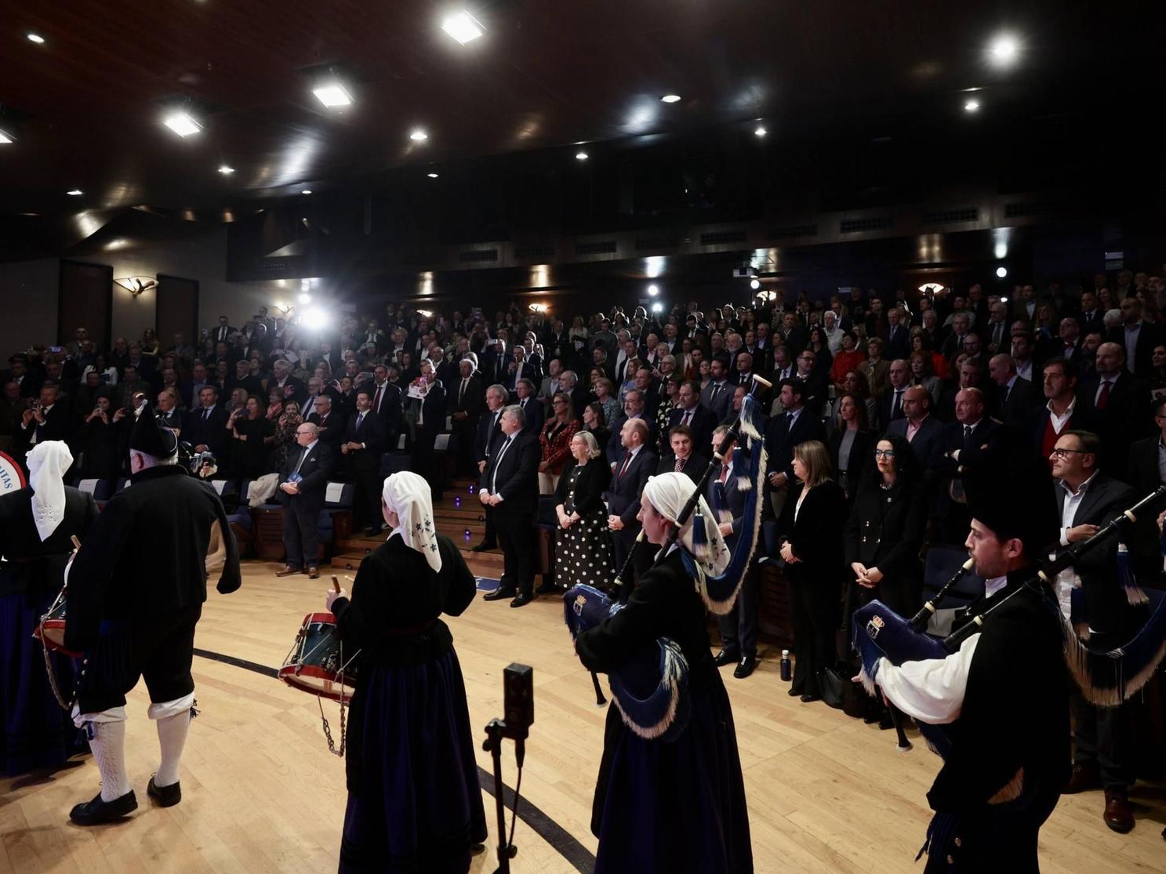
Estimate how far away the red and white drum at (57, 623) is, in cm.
332.2
